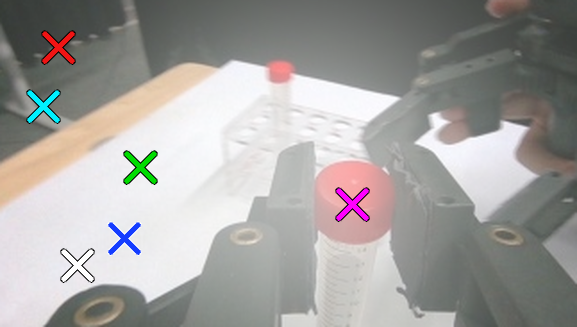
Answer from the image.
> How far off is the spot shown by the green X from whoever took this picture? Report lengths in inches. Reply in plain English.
Roughly 16.6 inches from the viewpoint.
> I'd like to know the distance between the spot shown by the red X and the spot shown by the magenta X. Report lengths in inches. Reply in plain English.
Somewhere around 100.2 inches.
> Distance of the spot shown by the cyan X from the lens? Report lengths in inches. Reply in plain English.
69.7 inches from the camera.
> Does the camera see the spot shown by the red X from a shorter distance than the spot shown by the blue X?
No.
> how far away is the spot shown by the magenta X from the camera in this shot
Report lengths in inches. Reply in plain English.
Roughly 3.2 inches.
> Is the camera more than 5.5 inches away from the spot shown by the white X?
Yes.
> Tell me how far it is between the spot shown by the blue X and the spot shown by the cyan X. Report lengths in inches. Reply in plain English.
Around 68.2 inches, point to point.
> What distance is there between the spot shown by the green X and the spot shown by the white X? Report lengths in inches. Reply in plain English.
It's about 5.1 inches.
